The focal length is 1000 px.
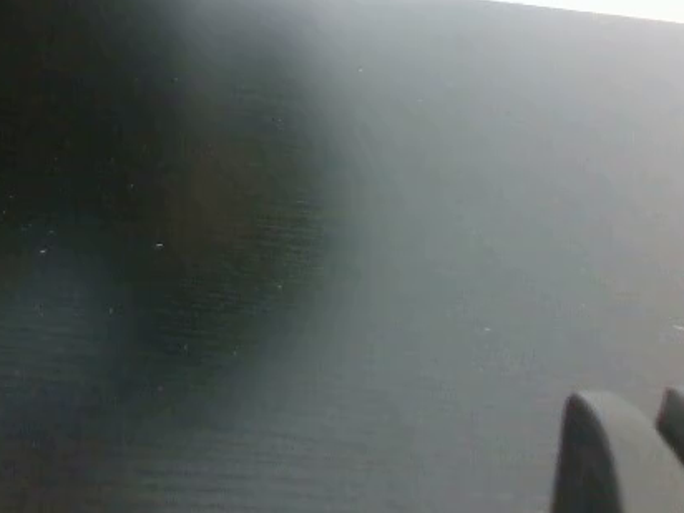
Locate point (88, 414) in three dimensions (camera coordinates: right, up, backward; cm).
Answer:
(-7.9, -4.9, -30.9)

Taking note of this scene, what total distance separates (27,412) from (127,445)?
3.3 centimetres

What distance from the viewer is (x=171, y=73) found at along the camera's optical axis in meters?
0.453

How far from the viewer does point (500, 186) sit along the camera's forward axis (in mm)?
441

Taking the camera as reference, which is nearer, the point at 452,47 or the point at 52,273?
the point at 52,273

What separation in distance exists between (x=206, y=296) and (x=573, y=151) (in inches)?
7.91

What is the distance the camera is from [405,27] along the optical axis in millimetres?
521

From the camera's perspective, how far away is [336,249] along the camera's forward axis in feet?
1.281

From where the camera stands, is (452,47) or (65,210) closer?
(65,210)

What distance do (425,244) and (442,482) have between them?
0.115 metres

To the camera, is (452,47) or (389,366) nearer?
(389,366)

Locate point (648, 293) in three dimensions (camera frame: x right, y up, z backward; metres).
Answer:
(0.120, -0.015, -0.410)

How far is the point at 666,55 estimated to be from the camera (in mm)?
552

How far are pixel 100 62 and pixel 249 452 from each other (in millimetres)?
218

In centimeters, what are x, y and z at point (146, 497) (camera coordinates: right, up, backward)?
(-5.7, -7.0, -28.9)

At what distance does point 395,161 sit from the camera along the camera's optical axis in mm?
441

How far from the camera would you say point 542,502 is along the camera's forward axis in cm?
30.6

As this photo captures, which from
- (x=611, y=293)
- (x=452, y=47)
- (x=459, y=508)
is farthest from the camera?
(x=452, y=47)

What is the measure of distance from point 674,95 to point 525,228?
153 millimetres

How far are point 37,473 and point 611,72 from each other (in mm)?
368

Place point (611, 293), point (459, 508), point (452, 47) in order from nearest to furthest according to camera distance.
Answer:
point (459, 508) → point (611, 293) → point (452, 47)

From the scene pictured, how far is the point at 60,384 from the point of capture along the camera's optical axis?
31.6 cm

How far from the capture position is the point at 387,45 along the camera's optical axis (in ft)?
1.659
